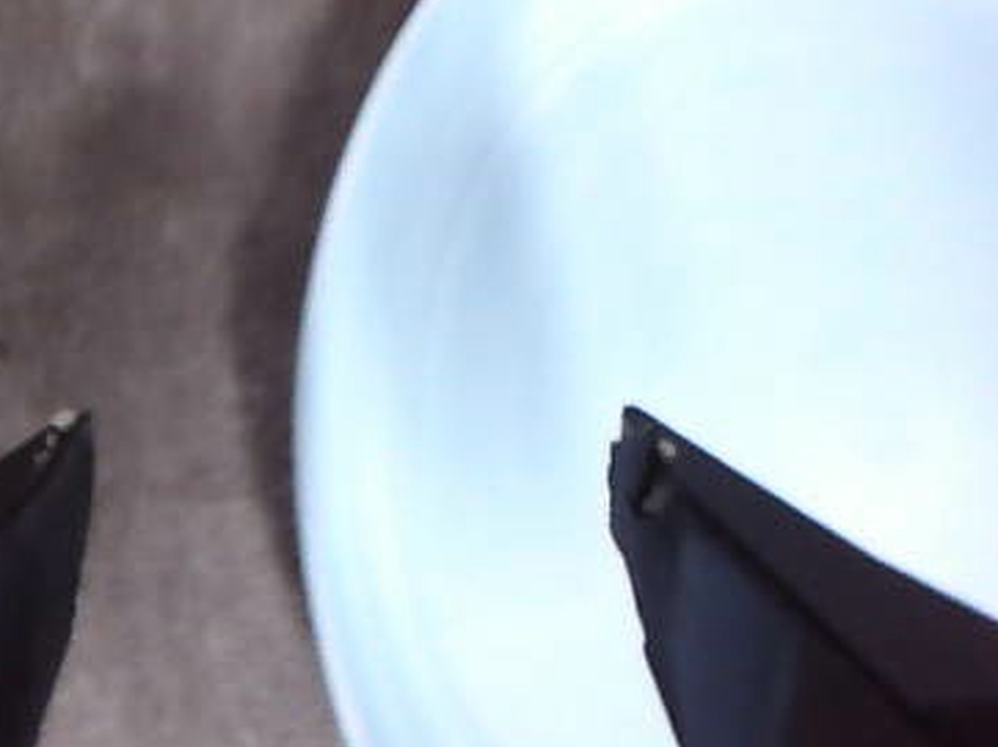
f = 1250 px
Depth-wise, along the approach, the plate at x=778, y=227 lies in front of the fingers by 8cm.
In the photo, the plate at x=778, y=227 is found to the right of the gripper.
